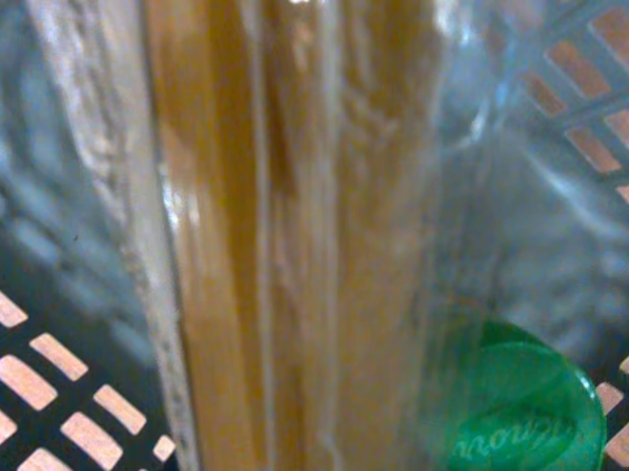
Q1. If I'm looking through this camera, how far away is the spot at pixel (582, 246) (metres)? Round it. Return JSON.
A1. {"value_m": 0.22}

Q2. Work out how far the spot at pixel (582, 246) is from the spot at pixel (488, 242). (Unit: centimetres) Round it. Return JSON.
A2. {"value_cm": 5}

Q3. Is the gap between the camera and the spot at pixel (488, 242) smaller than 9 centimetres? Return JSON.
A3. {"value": false}

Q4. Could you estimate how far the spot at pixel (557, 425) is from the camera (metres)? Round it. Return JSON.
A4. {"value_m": 0.14}

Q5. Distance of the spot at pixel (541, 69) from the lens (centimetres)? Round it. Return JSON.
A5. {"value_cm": 19}

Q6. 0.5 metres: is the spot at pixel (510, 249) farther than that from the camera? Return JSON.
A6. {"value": false}

